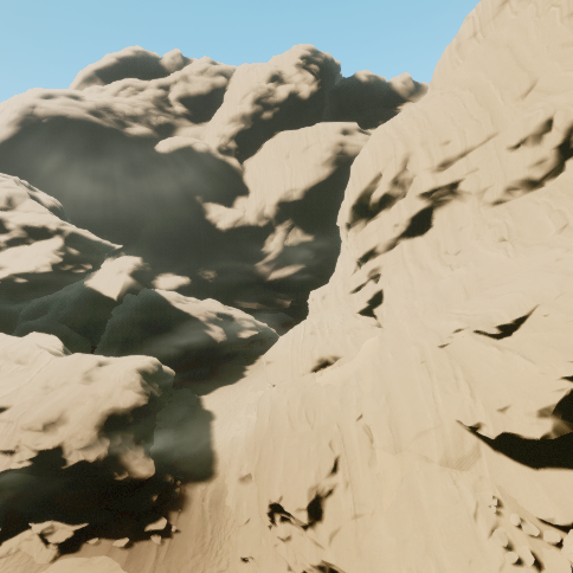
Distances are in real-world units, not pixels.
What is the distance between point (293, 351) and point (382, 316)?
773 cm

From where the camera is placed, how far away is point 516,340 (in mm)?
16159

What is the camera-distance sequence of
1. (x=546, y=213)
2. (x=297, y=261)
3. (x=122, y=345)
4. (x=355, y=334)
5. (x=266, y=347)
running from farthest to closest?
(x=297, y=261)
(x=266, y=347)
(x=122, y=345)
(x=355, y=334)
(x=546, y=213)

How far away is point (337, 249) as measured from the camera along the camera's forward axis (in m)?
78.1

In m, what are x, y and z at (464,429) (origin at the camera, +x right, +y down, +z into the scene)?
(7.63, 6.13, 15.60)

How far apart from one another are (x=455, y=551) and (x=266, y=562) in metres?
8.72

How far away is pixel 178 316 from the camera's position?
153 ft

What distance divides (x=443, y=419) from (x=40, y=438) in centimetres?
2059

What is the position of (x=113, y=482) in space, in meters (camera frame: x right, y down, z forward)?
(-9.43, 10.72, 19.97)

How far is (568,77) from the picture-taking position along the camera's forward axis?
2555cm

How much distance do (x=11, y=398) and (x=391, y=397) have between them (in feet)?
72.9

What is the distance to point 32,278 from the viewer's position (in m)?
37.3

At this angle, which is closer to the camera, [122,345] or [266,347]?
[122,345]

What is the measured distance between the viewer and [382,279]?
36.2m

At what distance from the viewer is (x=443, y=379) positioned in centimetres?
1808

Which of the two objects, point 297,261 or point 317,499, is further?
point 297,261

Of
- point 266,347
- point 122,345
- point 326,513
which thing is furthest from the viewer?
point 266,347

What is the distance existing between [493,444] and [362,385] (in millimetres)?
8194

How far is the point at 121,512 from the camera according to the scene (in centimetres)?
1946

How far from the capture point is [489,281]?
874 inches

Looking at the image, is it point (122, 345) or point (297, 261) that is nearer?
point (122, 345)

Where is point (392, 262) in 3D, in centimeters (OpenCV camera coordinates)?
(975, -209, 3486)

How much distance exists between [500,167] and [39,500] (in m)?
34.7
